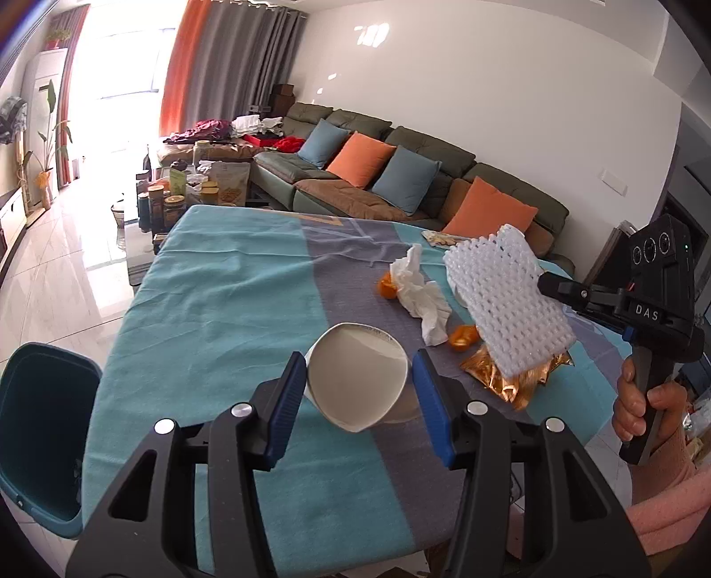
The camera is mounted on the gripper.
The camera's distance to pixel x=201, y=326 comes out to 20.7 centimetres.
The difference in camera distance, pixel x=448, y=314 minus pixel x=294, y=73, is -247.5 centimetres.
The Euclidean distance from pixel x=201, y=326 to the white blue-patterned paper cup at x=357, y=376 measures 15.5 centimetres.
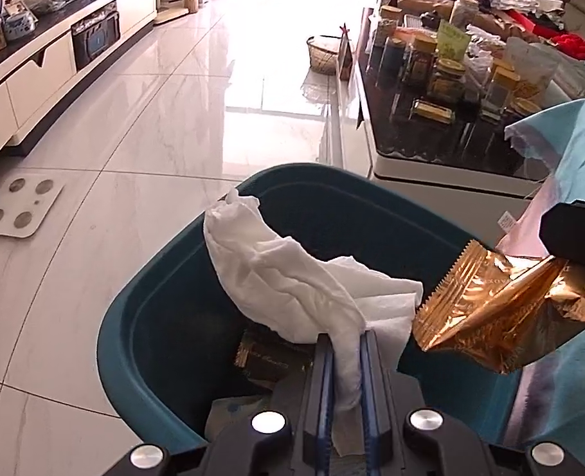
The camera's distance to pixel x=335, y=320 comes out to 12.0 centimetres.
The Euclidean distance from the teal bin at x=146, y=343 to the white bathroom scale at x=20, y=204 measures 131.0 centimetres.
